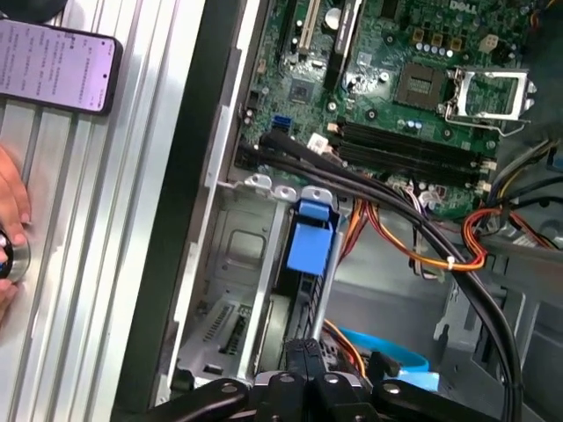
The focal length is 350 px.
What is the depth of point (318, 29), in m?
0.332
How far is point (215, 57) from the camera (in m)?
0.181
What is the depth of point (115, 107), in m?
0.356
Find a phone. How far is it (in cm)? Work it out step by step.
Pixel: (56, 66)
Edges: (49, 106), (62, 28)
Apparent span = sqrt((62 - 49)^2 + (106 - 28)^2) = 79 px
Physical span ≈ 7.8 cm
Distance from the camera = focal length * physical span / apparent span = 350 * 7.8 / 79 = 34.6 cm
